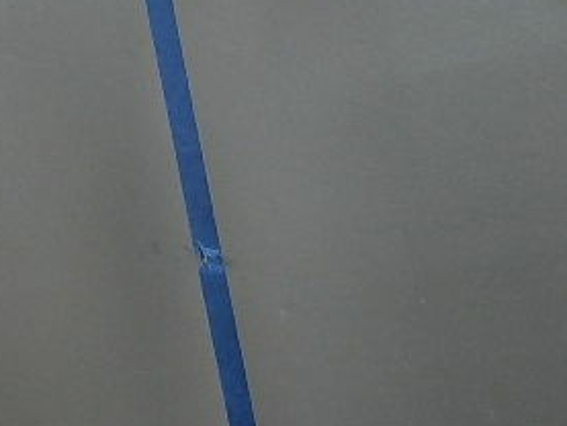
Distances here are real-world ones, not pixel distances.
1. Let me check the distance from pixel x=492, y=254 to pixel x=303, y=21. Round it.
4 inches
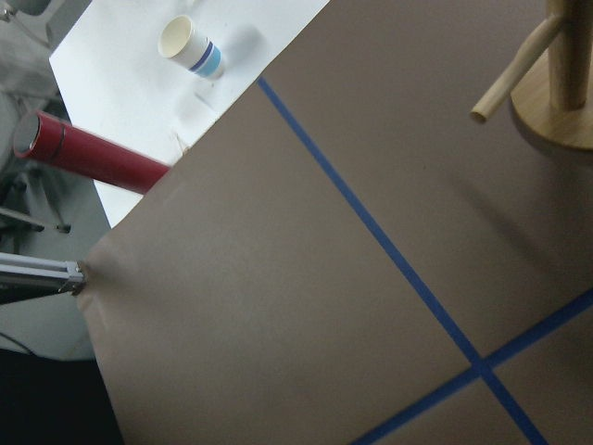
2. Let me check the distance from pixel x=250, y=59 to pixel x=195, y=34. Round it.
4 inches
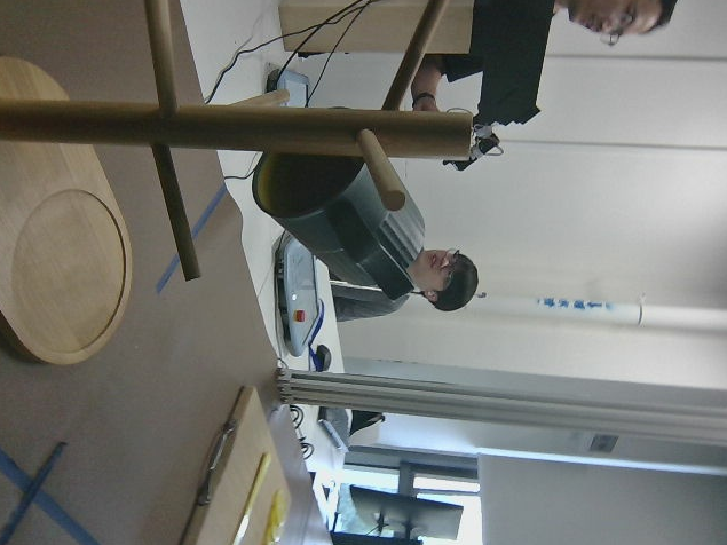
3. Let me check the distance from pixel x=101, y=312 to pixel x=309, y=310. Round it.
38 inches
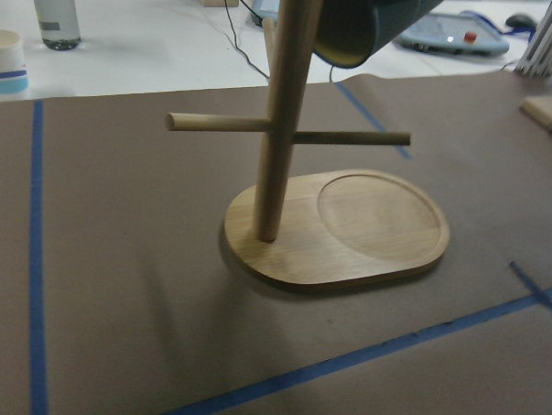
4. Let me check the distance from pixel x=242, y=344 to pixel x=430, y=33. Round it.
40 inches
